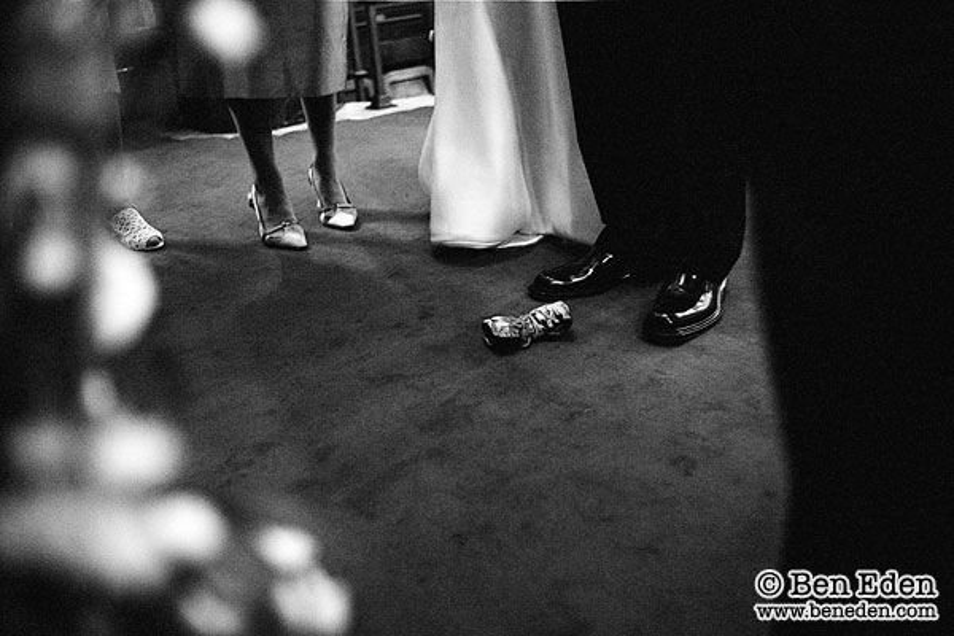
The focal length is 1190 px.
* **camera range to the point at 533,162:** 3.17 m
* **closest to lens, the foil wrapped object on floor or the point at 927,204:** the point at 927,204
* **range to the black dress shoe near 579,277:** 2.83 m
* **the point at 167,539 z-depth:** 2.11 m
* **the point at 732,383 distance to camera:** 2.40 m
